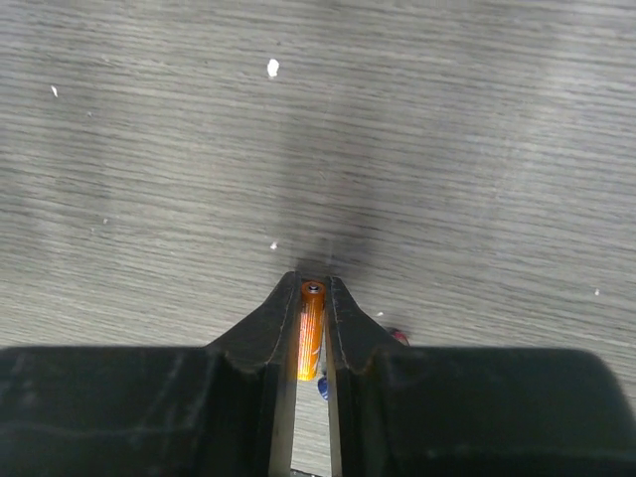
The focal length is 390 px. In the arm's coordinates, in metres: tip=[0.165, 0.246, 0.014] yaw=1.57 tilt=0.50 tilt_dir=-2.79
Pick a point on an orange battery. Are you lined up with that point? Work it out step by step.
Orange battery: pixel (312, 315)
Where the gripper would land: (312, 285)
Error right in the picture: about 0.004 m
Error up in the picture: about -0.004 m
Picture right, in the arm's axes = (cos(yaw), sin(yaw)) = (cos(1.57), sin(1.57)) = (0.001, 1.000)
Picture up, in the arm's axes = (-sin(yaw), cos(yaw)) = (-1.000, 0.001)
Move = error right * picture right + error up * picture up = 0.004 * (0.001, 1.000) + (-0.004) * (-1.000, 0.001) = (0.004, 0.004) m
New position = tip + move = (0.165, 0.246) + (0.004, 0.004) = (0.169, 0.250) m
Distance to move = sqrt(0.004^2 + 0.004^2) = 0.006 m
Lined up (within 0.02 m)? 0.006 < 0.02, so yes
